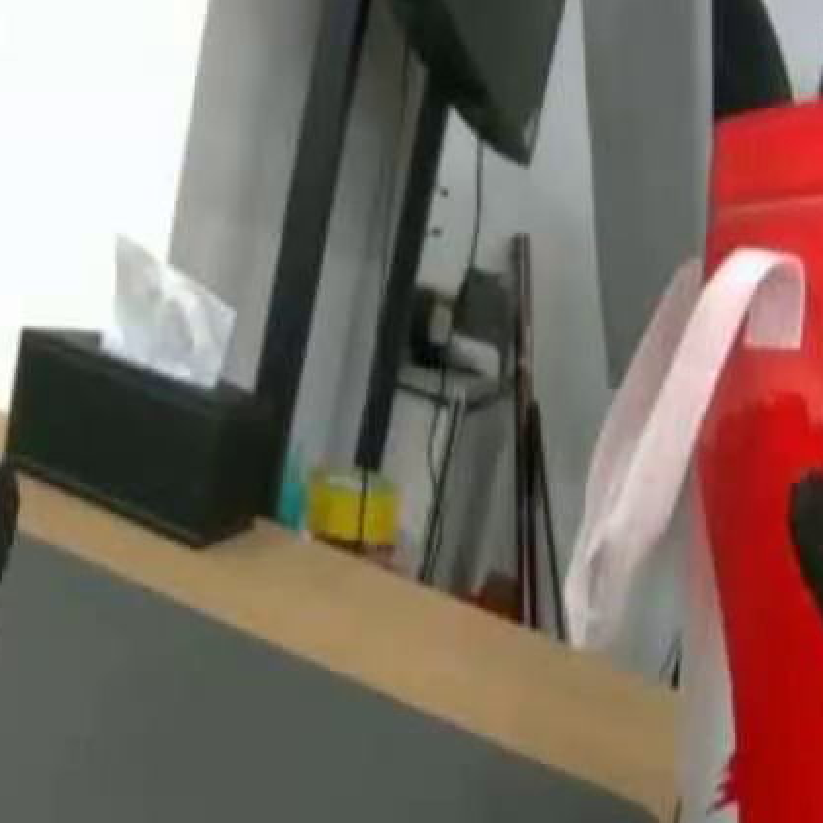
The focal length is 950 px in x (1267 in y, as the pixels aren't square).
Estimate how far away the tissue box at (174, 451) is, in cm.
90.8
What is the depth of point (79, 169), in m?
0.967
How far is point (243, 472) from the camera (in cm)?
92.3
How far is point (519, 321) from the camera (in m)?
2.811
